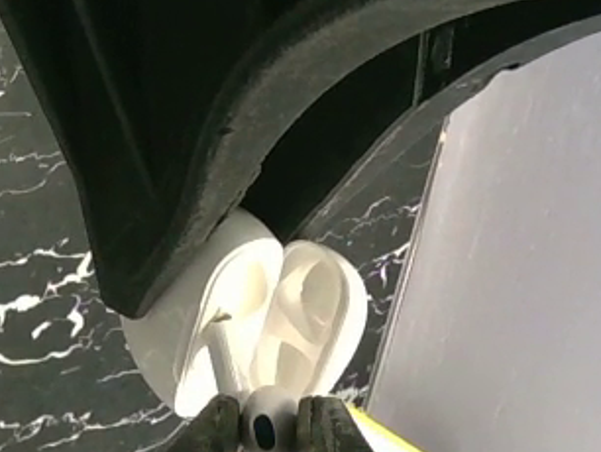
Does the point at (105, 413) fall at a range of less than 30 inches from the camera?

yes

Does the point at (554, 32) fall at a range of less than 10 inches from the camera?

yes

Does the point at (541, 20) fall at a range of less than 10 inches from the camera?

yes

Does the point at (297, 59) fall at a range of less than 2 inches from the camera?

no

